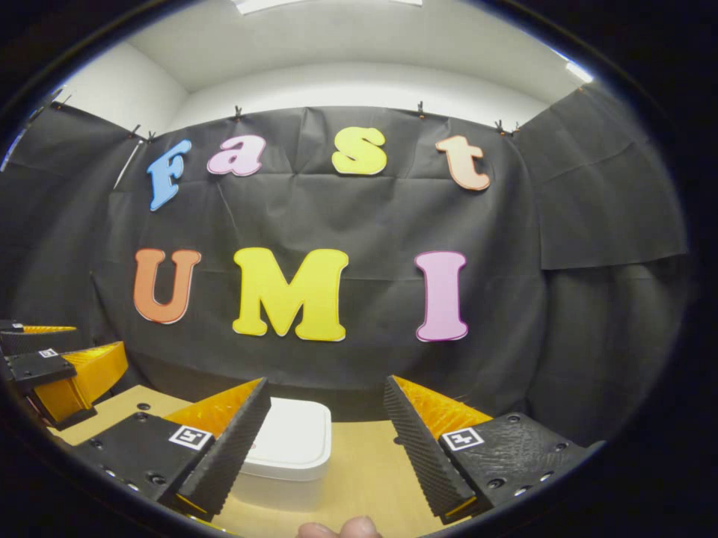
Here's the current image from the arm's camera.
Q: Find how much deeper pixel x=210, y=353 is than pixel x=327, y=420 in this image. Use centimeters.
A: 27.0 cm
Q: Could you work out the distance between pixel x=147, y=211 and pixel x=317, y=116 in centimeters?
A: 83.5 cm
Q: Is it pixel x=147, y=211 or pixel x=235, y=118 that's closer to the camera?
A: Pixel x=147, y=211
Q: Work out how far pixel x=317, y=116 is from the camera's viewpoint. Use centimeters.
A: 77.8 cm
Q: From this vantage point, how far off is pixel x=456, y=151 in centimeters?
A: 74.2 cm
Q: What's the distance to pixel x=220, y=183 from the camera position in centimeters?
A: 70.8 cm
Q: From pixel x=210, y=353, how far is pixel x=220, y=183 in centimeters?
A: 67.4 cm
